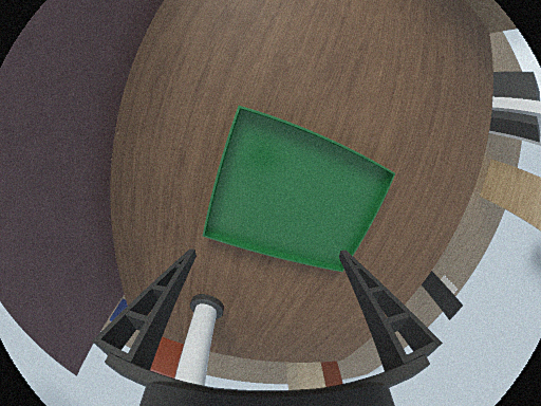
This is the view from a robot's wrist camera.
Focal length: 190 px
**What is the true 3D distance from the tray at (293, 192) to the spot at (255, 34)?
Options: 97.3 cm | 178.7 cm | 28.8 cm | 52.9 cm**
28.8 cm

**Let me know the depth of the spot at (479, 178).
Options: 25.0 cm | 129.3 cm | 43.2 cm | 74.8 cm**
129.3 cm

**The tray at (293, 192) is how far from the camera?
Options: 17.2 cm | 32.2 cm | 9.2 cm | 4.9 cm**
32.2 cm

